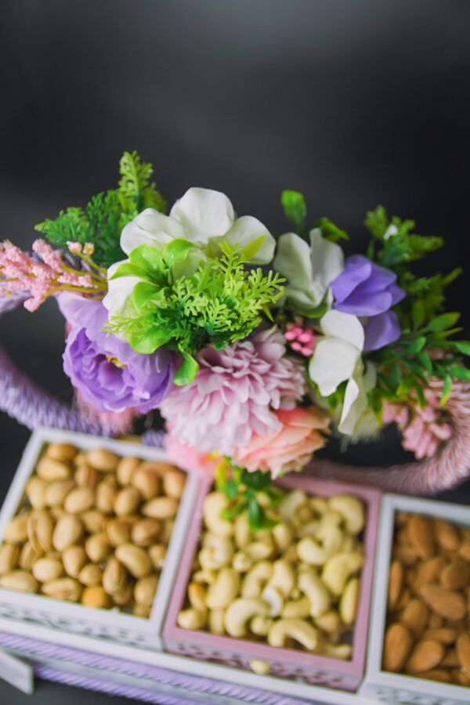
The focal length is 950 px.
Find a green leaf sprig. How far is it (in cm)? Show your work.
Location: (107, 212)
Edges: (54, 245), (151, 175)
Size in pixels = sqrt((151 - 54)^2 + (245 - 175)^2) = 120 px
Physical size ≈ 5.1 cm
Depth = focal length * physical size / size in pixels = 950 * 5.1 / 120 = 40.4 cm
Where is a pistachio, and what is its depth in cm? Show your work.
Location: (41, 530)
Edges: (38, 509), (42, 552)
Size in pixels = sqrt((42 - 38)^2 + (552 - 509)^2) = 43 px
Physical size ≈ 2.3 cm
Depth = focal length * physical size / size in pixels = 950 * 2.3 / 43 = 50.8 cm
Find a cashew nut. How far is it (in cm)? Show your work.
Location: (293, 633)
Edges: (269, 630), (317, 636)
Size in pixels = sqrt((317 - 269)^2 + (636 - 630)^2) = 48 px
Physical size ≈ 2.4 cm
Depth = focal length * physical size / size in pixels = 950 * 2.4 / 48 = 47.5 cm
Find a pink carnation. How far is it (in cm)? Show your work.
Location: (236, 393)
Edges: (174, 434), (293, 357)
Size in pixels = sqrt((293 - 174)^2 + (434 - 357)^2) = 142 px
Physical size ≈ 5.9 cm
Depth = focal length * physical size / size in pixels = 950 * 5.9 / 142 = 39.5 cm
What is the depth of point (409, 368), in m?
0.42
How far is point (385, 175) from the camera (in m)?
0.50
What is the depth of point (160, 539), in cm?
51.7
